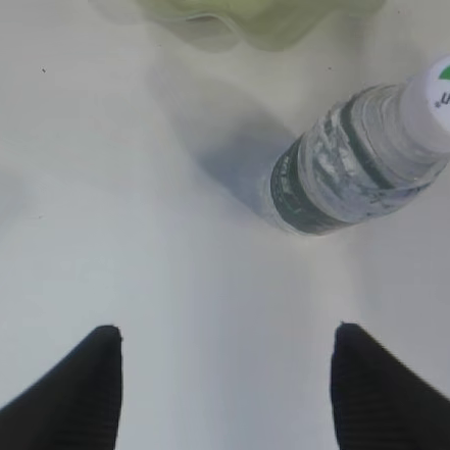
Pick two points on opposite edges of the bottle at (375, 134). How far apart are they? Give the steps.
Real span ≈ 4.9 cm
Opposite edges: (348, 102), (422, 190)
Apparent span = sqrt((422 - 348)^2 + (190 - 102)^2) = 115 px
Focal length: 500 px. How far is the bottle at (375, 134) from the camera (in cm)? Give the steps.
Depth = focal length * real span / apparent span = 500 * 4.9 / 115 = 21.3 cm
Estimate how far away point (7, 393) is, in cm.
28.9
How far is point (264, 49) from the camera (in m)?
0.343
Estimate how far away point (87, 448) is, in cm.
9.3
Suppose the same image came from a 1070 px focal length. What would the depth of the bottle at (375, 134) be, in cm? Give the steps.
Depth = focal length * real span / apparent span = 1070 * 4.9 / 115 = 45.6 cm
